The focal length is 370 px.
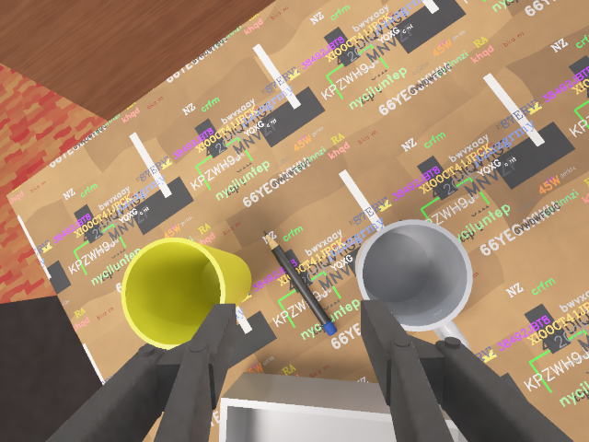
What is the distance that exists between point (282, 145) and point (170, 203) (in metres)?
0.123

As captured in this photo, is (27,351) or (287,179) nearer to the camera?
(287,179)

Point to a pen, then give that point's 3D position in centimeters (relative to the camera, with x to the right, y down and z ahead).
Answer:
(302, 286), at (0.7, 5.8, 32.3)

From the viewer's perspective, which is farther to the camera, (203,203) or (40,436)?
(40,436)

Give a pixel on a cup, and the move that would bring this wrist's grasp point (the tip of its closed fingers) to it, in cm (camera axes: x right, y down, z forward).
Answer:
(179, 288), offset (-9.8, 1.7, 15.9)

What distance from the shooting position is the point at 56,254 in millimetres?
372

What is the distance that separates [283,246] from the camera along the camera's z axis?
1.109 feet

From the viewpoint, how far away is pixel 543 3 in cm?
32.1

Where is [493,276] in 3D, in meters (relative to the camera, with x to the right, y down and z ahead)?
(0.168, 0.047, 0.309)

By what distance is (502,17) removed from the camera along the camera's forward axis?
32.6cm

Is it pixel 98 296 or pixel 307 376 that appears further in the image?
pixel 98 296

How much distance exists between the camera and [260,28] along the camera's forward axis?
1.177 feet

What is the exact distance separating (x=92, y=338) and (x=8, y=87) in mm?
1464

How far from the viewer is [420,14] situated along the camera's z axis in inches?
13.26

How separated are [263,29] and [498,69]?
21.9 centimetres

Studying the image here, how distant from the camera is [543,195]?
309 millimetres

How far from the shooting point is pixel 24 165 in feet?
4.369

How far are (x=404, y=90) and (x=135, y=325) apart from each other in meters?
0.291

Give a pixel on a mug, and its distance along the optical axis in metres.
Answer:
(417, 275), 0.315 metres

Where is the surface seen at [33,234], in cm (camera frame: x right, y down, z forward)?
(-26.8, 1.4, 37.7)
